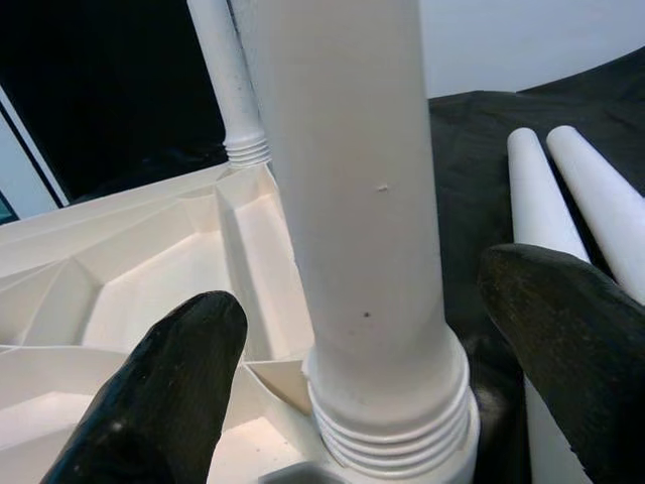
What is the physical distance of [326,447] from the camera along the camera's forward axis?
0.391 feet

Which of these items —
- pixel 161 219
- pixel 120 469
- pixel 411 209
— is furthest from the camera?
pixel 161 219

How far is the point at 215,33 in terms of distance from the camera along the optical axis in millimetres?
308

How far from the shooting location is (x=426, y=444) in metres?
0.10

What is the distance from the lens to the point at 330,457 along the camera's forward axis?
11.7cm

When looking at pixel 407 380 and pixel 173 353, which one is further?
pixel 407 380

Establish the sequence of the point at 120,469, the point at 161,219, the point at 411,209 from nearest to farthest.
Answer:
the point at 120,469
the point at 411,209
the point at 161,219

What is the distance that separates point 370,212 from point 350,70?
0.03 metres

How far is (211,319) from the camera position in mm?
83

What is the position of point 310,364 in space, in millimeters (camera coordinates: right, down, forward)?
(-3, 34, 110)

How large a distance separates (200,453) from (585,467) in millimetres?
65

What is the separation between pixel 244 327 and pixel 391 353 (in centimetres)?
3.5

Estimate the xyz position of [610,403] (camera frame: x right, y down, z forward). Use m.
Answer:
(0.042, 0.024, 0.059)

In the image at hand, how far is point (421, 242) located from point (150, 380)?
5.7 cm

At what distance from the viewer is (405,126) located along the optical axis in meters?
0.08

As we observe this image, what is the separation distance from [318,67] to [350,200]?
0.080 feet

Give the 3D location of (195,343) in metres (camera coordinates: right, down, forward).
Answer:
(-0.023, 0.019, 0.074)

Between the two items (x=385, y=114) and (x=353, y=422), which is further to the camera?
(x=353, y=422)

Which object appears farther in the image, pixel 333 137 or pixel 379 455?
pixel 379 455

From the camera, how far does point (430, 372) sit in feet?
0.33

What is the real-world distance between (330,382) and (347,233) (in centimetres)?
4.4

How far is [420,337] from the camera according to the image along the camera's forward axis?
9.4cm

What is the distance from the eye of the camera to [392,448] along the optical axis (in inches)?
3.97
